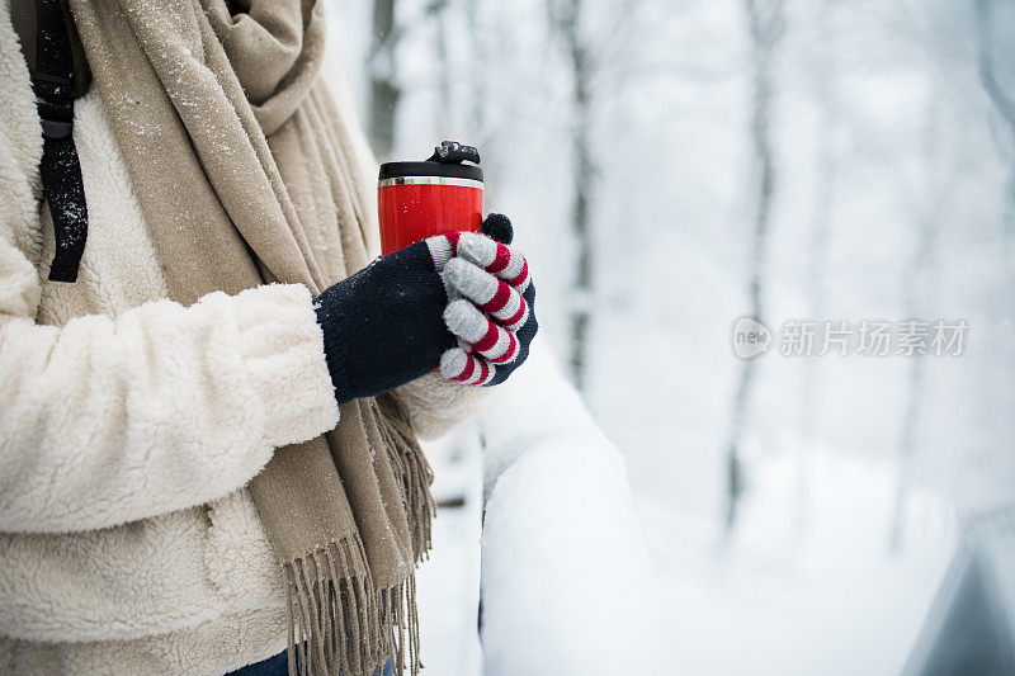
1. What's the depth to the thermos cup (millimeters)? Just the number.
447
2. How far away does the knitted glove at [416, 313] sit from the point where this was shot (millimeters)? Just the number.
399
3. What's the distance from my viewpoint to the black mug lid at [429, 170] (millimeters)? Just the number.
445
4. Estimate the distance that separates the black mug lid at [429, 170] and the red and white striped glove at [485, 303]. Give it in millimeters. Just the number.
116
5. How far from point [104, 180] is the knitted glove at [416, 313] (millimeters)? Just the number.
223
6. i need the depth for point [104, 180]
Give it in millimeters. Just the number.
399
7. The red and white striped glove at [485, 303] is how far from the camera (millimeters)? Just the number.
404
